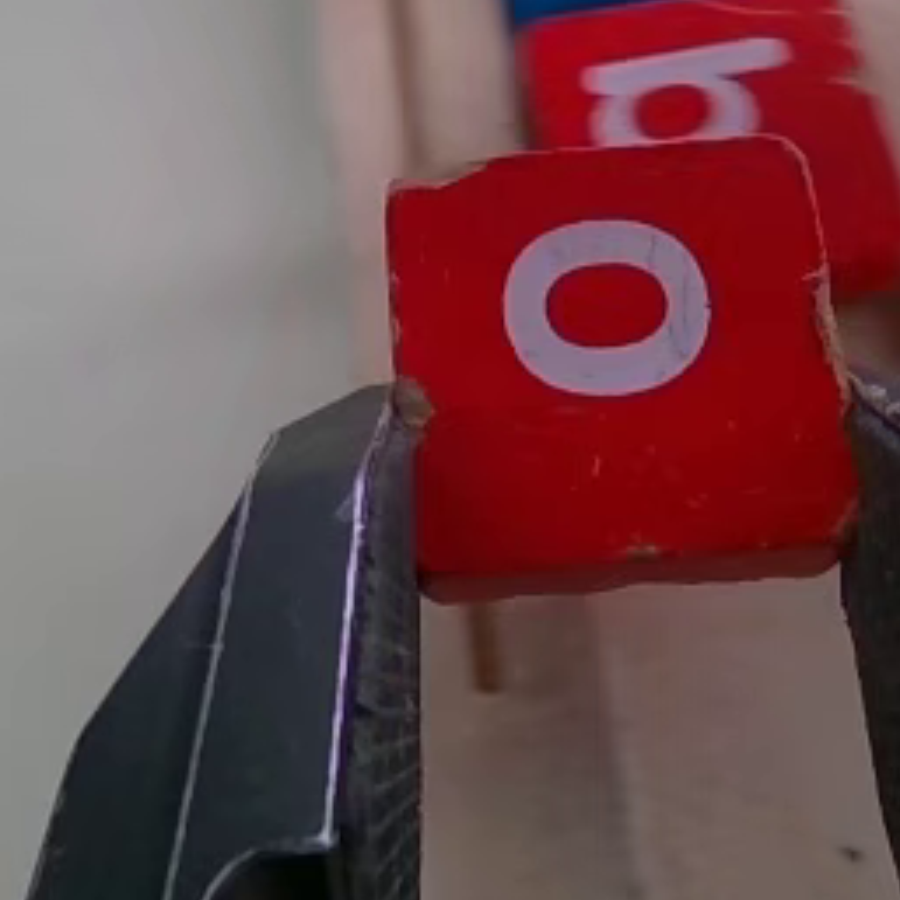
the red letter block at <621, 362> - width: 1.2 inches
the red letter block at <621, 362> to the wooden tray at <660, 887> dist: 1.7 inches
